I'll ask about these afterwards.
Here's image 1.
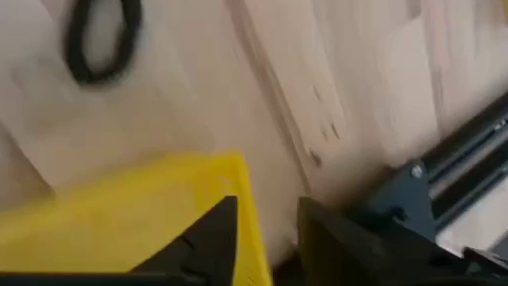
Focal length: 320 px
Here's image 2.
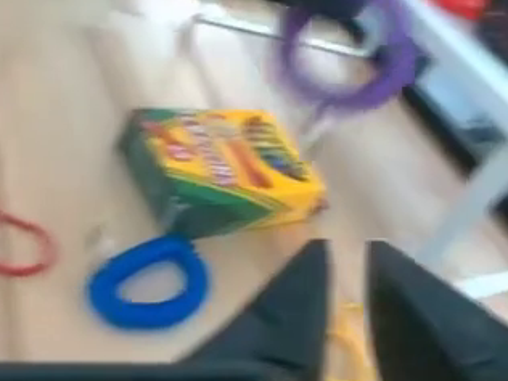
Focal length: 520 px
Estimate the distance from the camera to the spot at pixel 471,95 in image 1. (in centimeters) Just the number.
31.1
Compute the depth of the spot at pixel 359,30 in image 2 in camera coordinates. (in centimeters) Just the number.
60.1
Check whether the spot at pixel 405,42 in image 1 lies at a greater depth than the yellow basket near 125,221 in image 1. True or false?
True
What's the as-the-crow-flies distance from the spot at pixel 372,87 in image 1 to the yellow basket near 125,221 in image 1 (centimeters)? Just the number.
19.9
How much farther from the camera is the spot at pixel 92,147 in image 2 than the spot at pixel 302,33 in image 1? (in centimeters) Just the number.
7.8
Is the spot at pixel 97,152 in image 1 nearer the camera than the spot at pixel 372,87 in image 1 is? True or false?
True
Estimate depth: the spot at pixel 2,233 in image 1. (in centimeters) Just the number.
15.1
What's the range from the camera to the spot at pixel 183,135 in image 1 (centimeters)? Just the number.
19.2
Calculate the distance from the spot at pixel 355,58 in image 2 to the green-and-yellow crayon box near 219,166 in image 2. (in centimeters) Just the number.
34.1
